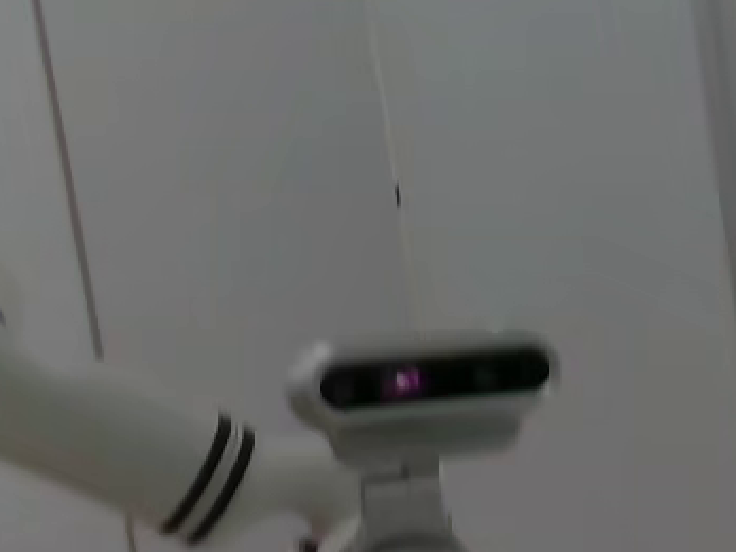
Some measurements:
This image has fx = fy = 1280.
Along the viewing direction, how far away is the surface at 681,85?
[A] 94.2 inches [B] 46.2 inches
[B] 46.2 inches
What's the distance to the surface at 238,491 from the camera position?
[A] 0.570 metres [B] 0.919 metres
[A] 0.570 metres
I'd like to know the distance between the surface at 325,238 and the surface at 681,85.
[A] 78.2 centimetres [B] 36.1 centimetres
[B] 36.1 centimetres
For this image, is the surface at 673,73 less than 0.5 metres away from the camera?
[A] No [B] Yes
[A] No
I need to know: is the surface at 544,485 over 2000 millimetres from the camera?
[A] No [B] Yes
[A] No
